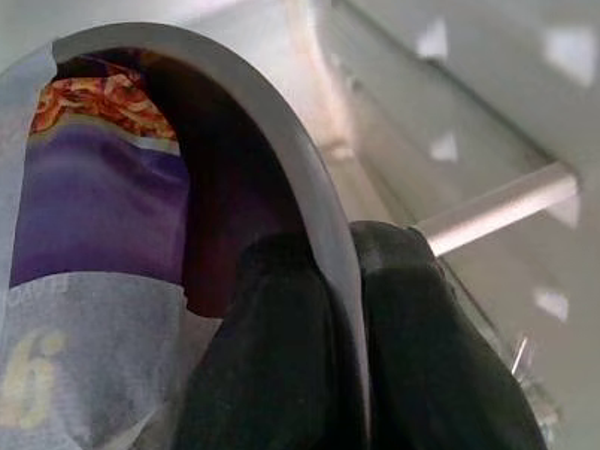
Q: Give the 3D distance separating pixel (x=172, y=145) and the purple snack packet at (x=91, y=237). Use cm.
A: 2.9 cm.
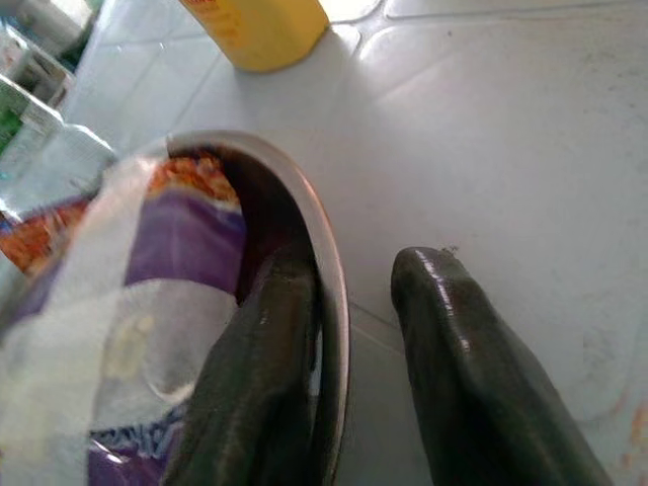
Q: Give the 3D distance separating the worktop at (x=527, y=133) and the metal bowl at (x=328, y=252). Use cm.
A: 6.7 cm.
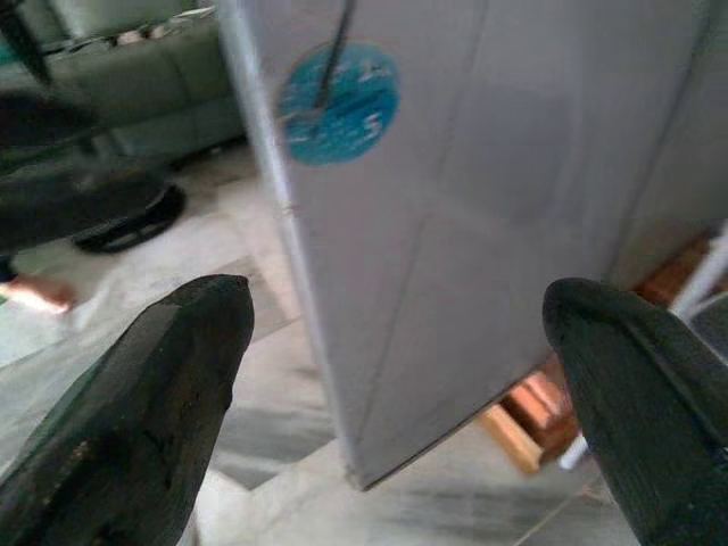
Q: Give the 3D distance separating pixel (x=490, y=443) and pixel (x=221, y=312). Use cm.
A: 85.8 cm.
